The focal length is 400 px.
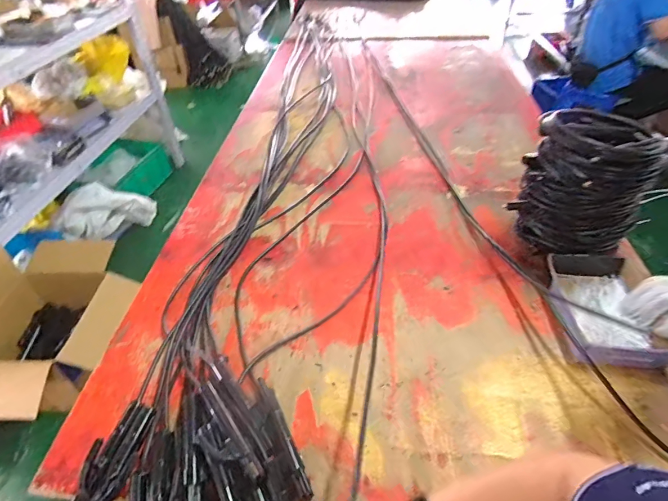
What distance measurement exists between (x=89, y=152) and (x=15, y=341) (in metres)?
0.922

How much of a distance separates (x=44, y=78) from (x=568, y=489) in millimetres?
2621

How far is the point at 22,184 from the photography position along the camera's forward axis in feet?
5.458

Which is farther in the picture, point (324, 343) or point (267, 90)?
point (267, 90)

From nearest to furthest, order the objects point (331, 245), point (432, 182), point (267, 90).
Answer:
point (331, 245) → point (432, 182) → point (267, 90)

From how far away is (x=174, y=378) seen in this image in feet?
2.521

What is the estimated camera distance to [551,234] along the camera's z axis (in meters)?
0.972

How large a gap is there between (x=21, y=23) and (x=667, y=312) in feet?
8.028

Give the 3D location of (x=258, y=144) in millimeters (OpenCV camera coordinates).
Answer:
(-284, -394, 1478)

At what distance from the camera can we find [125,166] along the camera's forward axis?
2.346 m

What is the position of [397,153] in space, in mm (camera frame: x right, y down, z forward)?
(220, -341, 1410)

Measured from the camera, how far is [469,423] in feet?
2.378

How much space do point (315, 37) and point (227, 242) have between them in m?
1.826

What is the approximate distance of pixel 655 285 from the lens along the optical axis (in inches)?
23.93

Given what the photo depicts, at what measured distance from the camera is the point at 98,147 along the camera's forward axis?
1974 millimetres

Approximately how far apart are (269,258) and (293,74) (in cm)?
129.6

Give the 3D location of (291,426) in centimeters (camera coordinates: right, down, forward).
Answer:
(-7.8, 32.1, 72.4)

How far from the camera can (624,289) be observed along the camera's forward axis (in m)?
0.947

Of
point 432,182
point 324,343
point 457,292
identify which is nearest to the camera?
point 324,343

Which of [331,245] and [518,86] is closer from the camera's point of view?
[331,245]

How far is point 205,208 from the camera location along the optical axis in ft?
3.932

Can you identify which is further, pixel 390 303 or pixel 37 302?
pixel 37 302

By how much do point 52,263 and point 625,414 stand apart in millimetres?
1948
